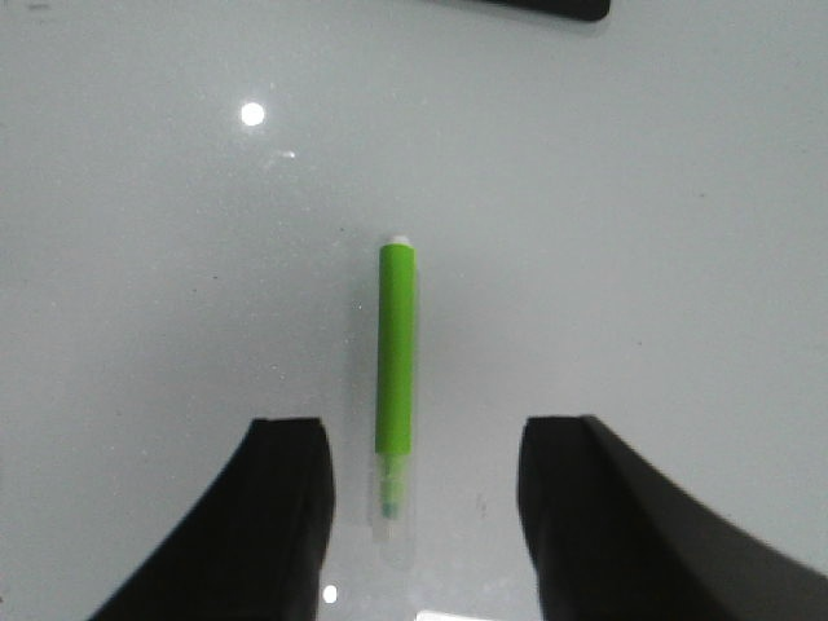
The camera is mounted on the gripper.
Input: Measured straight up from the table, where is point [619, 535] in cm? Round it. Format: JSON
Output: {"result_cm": 20}
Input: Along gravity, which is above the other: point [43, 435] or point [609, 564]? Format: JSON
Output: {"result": "point [609, 564]"}
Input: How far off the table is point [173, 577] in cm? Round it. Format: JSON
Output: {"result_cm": 21}
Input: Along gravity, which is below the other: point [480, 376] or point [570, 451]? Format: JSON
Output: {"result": "point [480, 376]"}
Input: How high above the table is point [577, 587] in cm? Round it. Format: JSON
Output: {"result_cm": 21}
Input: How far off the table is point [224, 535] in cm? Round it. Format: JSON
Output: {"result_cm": 20}
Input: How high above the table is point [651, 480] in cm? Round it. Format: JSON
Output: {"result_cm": 20}
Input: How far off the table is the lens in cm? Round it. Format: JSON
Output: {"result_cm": 29}
